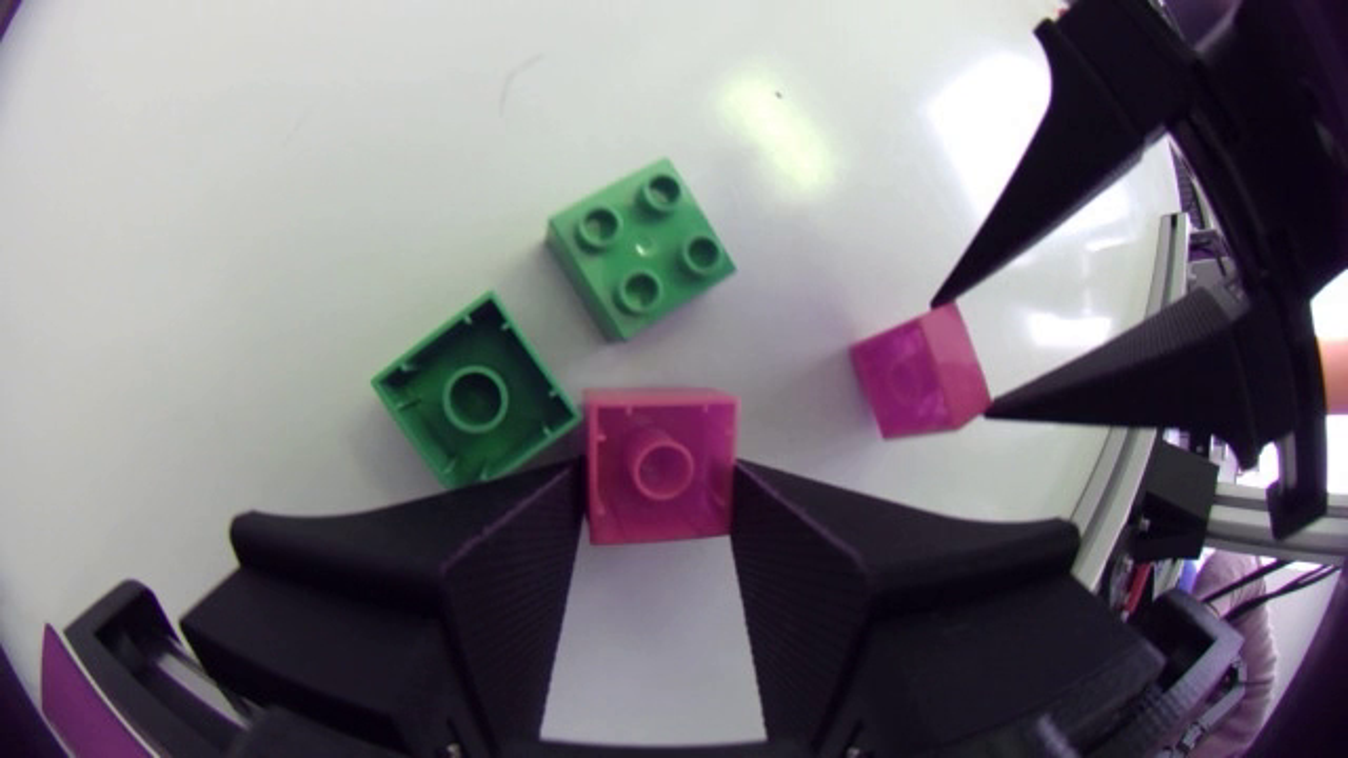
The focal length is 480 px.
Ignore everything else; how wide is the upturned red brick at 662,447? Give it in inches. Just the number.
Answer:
1.2
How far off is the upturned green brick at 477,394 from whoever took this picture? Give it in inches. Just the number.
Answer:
3.6
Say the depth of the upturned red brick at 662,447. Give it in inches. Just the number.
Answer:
3.7
